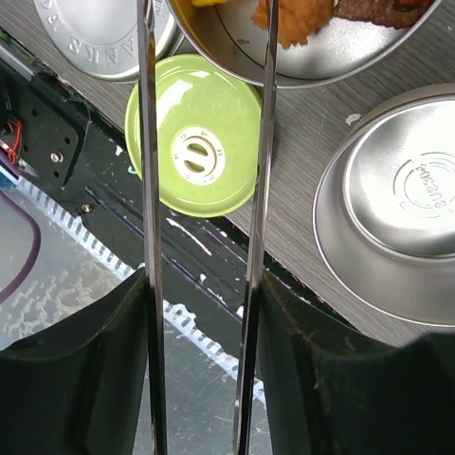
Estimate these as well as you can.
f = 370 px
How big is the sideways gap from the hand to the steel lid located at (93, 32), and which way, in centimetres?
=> Looks like 8.0 centimetres left.
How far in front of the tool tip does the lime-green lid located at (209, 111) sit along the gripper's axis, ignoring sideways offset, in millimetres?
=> Estimated 143 millimetres.
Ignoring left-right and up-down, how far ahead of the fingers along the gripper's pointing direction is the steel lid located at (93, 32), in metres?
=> It's 0.195 metres.
